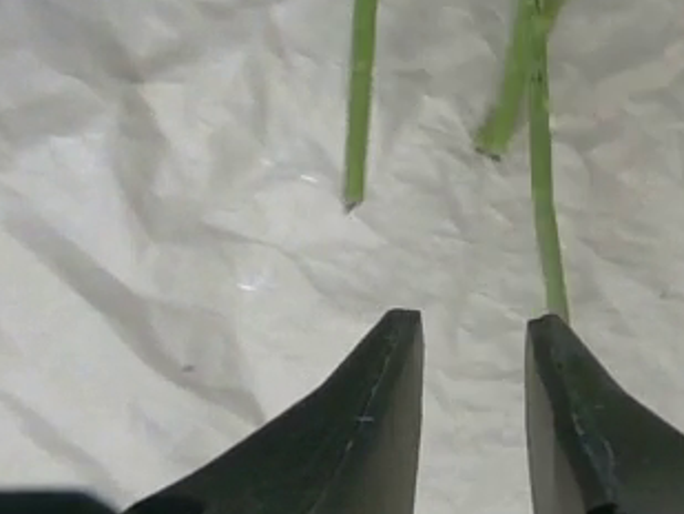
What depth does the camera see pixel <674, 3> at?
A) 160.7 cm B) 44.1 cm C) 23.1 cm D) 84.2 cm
C
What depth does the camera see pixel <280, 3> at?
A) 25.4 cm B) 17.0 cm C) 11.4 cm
A
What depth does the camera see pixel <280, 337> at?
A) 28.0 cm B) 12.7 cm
A
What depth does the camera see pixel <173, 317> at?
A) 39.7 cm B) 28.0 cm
B
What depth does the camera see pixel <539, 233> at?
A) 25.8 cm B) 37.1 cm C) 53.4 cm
A
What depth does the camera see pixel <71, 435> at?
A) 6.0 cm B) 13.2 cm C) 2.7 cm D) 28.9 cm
D
